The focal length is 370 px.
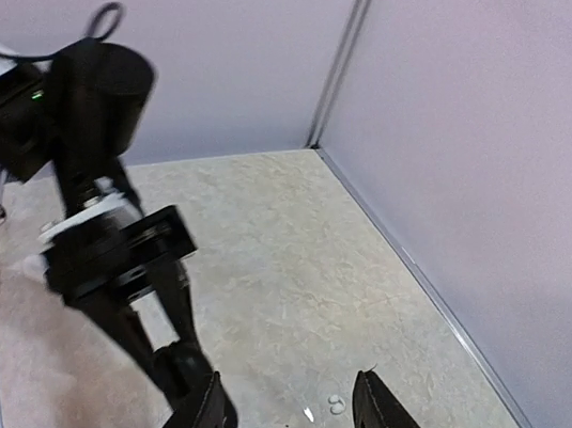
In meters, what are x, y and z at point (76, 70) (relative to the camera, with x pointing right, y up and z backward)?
(-0.128, 0.087, -0.186)

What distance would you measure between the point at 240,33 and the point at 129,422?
2.192 ft

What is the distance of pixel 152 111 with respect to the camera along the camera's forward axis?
2.199 feet

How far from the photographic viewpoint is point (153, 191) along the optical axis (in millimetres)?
651

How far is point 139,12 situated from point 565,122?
69.0 cm

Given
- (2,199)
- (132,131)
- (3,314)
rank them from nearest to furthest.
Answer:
1. (132,131)
2. (3,314)
3. (2,199)

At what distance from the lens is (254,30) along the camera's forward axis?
647mm

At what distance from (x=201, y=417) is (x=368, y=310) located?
547mm

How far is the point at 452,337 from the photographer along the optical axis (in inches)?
22.67

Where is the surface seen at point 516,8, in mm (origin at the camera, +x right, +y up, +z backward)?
(356, 313, -418)

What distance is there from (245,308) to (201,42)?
18.89 inches

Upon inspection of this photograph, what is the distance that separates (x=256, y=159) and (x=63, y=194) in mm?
585

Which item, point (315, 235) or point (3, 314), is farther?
point (315, 235)

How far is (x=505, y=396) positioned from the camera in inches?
20.26

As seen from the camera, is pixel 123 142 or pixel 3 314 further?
pixel 3 314

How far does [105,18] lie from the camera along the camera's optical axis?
493 millimetres

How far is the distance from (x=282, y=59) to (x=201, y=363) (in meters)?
0.675

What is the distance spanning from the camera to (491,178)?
53.1cm

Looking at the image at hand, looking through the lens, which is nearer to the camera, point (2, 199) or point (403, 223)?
point (2, 199)

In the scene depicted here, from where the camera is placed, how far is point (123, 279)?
0.205 meters

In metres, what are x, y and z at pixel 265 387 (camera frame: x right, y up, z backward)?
(-0.027, -0.231, -0.446)

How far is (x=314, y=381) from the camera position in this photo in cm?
46.9

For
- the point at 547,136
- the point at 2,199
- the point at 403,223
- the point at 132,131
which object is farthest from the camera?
the point at 403,223
